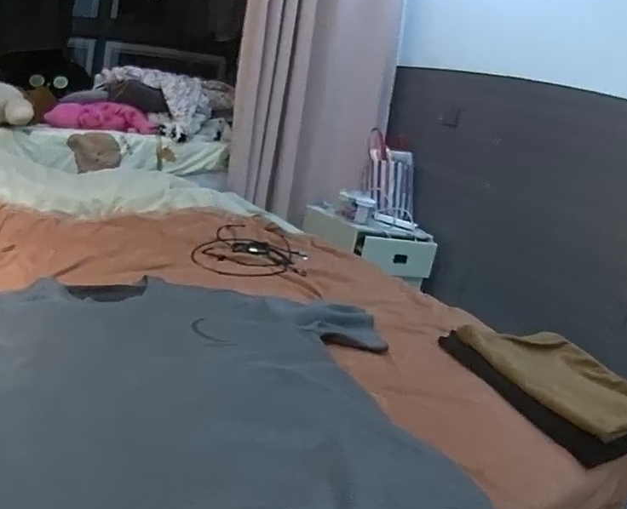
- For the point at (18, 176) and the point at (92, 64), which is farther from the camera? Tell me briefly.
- The point at (92, 64) is further.
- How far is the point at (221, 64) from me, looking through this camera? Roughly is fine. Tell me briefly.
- Close to 2.8 metres.
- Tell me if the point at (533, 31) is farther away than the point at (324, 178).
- Nope.
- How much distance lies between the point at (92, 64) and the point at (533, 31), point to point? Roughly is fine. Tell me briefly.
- I get 2.1 metres.
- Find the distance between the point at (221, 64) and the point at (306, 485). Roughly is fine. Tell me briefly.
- Straight line: 2.7 metres.
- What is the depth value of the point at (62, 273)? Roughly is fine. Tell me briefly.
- That's 0.9 metres.
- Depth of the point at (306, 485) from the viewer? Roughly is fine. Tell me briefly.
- 0.4 metres or so.
